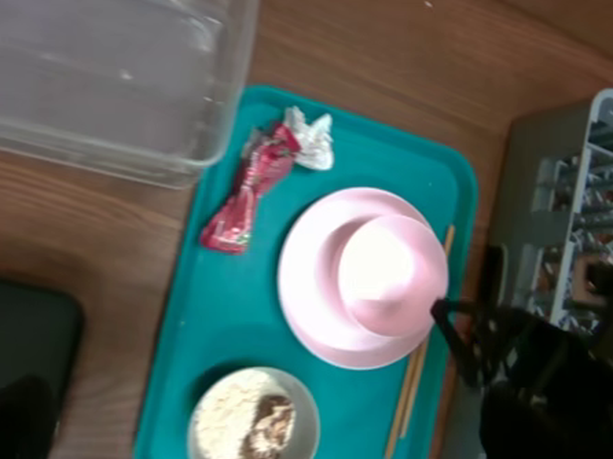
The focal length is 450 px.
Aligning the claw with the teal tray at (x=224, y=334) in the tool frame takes 0.05 m to the left and 0.21 m down.
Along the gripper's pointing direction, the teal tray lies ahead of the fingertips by 0.29 m.
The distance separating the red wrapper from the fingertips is 0.35 m.
